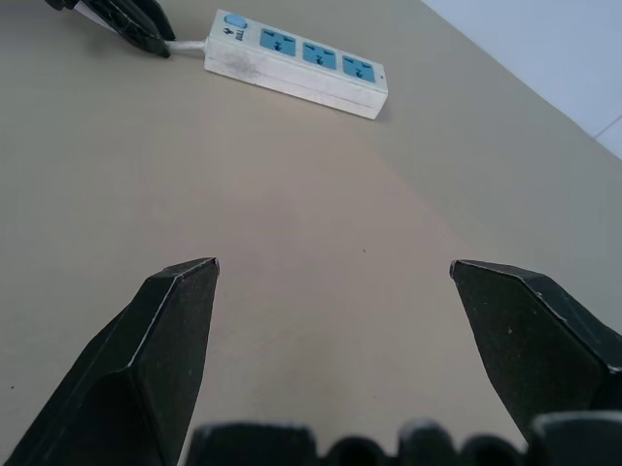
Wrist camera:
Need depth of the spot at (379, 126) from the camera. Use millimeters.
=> 425 millimetres
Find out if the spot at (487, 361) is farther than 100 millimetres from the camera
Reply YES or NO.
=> NO
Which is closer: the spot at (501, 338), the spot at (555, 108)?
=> the spot at (501, 338)
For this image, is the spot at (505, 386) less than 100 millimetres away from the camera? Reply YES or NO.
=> YES
